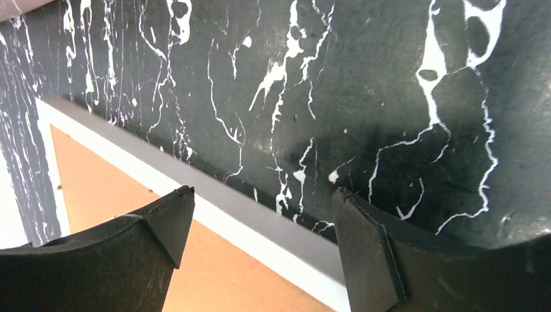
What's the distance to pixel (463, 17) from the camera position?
The scene depth at pixel (463, 17) is 0.104 meters.
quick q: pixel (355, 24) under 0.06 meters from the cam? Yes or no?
no
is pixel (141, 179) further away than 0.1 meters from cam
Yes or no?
yes
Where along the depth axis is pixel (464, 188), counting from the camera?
Pixel (464, 188) sits 0.118 meters from the camera.
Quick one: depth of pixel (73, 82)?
The camera is separated from pixel (73, 82) by 0.301 meters.
